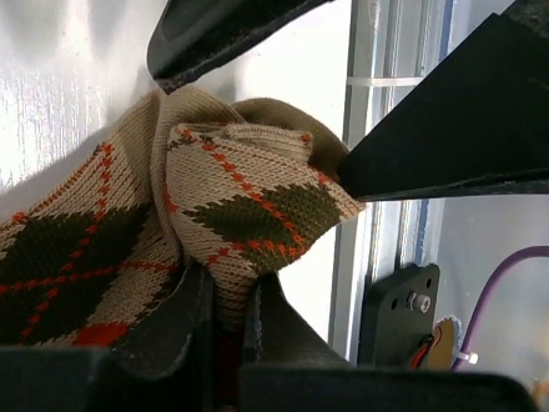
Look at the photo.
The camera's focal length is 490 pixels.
Prompt: depth of the spot at (x=184, y=360)
I need it in cm.
Response: Its depth is about 7.1 cm.

Prompt: distance camera the spot at (x=238, y=80)
I need it in cm.
Response: I'd say 16.4 cm.

Prompt: Tell me the distance from the viewpoint to the spot at (x=144, y=48). I need it in cm.
Response: It's roughly 13.6 cm from the lens.

Prompt: What's the range from the camera to the spot at (x=510, y=201)? I need it in cm.
Response: Around 40.2 cm.

Prompt: How far back from the lens is the spot at (x=332, y=337)? I need it in cm.
Response: 24.9 cm from the camera.

Prompt: How far is the spot at (x=480, y=13) away from the spot at (x=144, y=48)? I need it in cm.
Response: Just about 22.6 cm.

